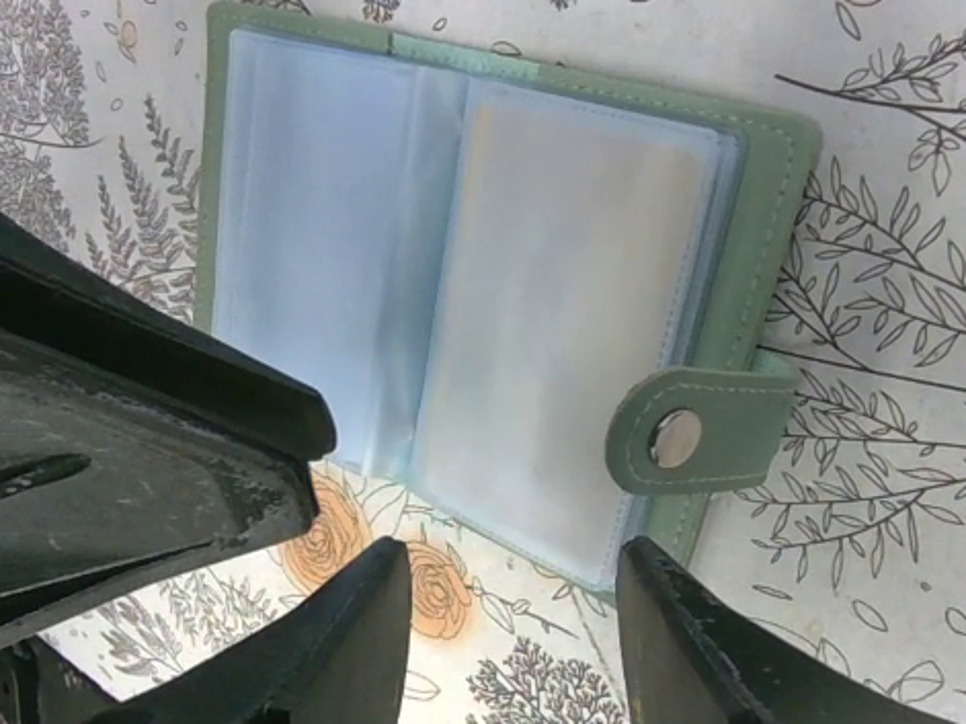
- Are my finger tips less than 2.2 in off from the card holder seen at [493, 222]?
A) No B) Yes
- A
